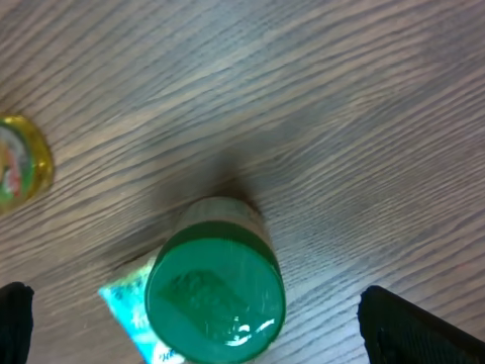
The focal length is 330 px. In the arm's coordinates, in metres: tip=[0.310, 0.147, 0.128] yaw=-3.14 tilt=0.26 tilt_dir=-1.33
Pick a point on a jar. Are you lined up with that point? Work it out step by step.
Jar: at (214, 296)
Going straight down, the gripper lands at: (211, 237)
Error right in the picture ≈ 0.002 m
Error up in the picture ≈ -0.026 m
Picture right, in the arm's axes = (cos(yaw), sin(yaw)) = (cos(-3.14), sin(-3.14)) = (-1.000, -0.002)
Picture up, in the arm's axes = (-sin(yaw), cos(yaw)) = (0.002, -1.000)
Move = error right × picture right + error up × picture up = 0.002 × (-1.000, -0.002) + (-0.026) × (0.002, -1.000) = (-0.002, 0.026) m
New position = tip + move = (0.310, 0.147) + (-0.002, 0.026) = (0.308, 0.173) m
Distance to move = √((-0.002)² + 0.026²) = 0.026 m
Lined up (within 0.02 m)? 0.026 ≥ 0.02, so no
